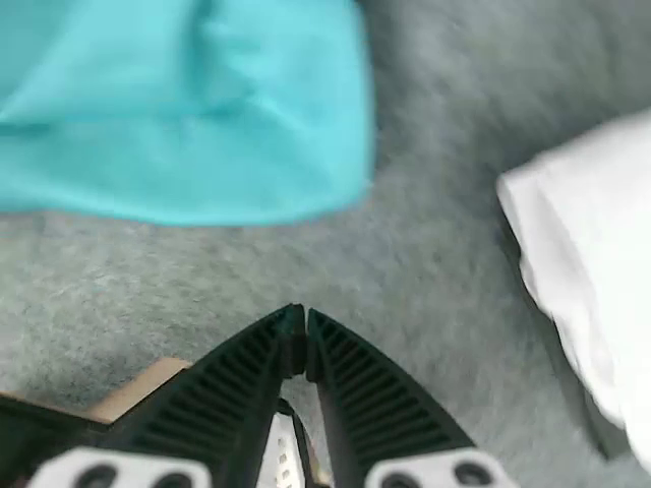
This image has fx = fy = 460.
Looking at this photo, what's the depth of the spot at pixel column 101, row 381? Depth: 254 mm.
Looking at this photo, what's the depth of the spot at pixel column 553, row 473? Depth: 284 mm.
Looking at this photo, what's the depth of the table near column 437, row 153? Depth: 218 mm.
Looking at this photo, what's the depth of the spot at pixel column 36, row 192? Depth: 208 mm.
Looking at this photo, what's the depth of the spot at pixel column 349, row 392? Depth: 99 mm.
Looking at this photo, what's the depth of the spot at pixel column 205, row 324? Depth: 244 mm.
